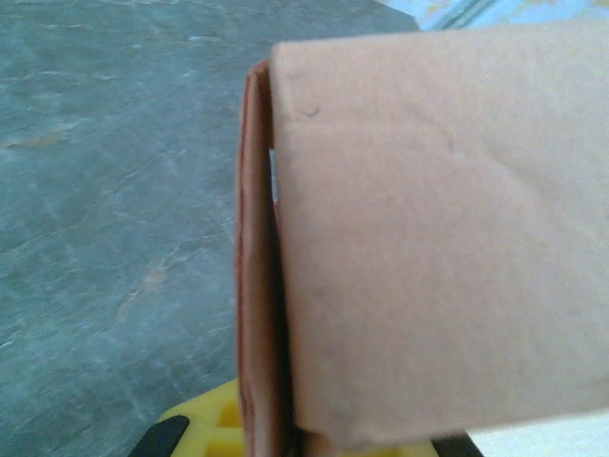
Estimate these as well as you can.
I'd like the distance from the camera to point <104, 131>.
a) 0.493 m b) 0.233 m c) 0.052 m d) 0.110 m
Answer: b)
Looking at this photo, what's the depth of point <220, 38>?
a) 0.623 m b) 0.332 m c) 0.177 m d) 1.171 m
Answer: b)
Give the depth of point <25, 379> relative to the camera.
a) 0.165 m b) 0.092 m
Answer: a)
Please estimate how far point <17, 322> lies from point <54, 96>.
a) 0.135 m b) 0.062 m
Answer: a)
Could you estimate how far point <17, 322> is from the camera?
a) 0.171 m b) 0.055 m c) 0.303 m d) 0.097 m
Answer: a)
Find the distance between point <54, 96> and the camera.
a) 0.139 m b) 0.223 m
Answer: b)
